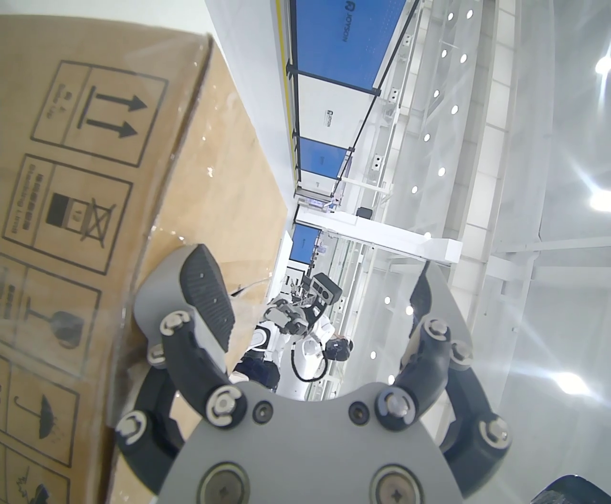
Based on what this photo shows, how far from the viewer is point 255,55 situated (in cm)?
178.2

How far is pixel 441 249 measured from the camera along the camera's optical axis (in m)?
7.572

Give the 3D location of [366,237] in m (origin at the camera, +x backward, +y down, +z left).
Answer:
(-8.221, -0.520, -2.004)

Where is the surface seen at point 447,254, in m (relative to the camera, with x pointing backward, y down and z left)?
(-7.370, 0.061, -4.443)

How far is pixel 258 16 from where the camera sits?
1.594 m

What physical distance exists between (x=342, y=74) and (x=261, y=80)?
1.043 m

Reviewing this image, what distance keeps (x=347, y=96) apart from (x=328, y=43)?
710 mm

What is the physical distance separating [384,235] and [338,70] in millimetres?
6277

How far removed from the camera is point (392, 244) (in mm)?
8143

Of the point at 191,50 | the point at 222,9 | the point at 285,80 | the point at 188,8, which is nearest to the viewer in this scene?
the point at 191,50

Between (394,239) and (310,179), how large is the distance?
153.92 inches

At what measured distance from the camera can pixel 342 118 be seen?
3295mm

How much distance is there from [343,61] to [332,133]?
1.373 m

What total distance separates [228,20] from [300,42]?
1327mm

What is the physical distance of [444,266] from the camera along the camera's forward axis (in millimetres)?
8102

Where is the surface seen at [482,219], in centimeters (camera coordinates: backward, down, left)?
(-757.6, -110.8, -581.5)

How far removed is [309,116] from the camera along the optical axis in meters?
3.444

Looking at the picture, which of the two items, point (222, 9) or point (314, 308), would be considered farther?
point (222, 9)

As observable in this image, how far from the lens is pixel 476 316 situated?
7.697 m

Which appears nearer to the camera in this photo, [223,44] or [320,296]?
[320,296]

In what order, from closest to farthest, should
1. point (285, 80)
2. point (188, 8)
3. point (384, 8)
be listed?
point (188, 8), point (384, 8), point (285, 80)

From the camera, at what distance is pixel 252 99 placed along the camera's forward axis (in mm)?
2014

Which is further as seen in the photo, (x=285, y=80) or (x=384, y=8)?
(x=285, y=80)
